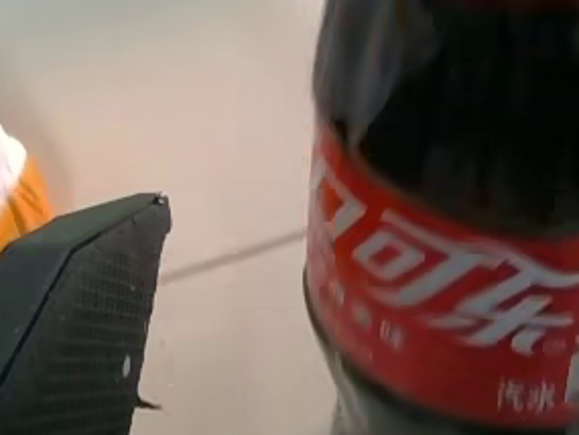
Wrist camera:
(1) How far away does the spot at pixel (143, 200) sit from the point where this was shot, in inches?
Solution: roughly 4.0 inches
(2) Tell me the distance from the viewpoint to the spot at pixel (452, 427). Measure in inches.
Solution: roughly 4.0 inches
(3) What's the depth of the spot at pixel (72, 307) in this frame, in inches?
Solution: roughly 3.0 inches
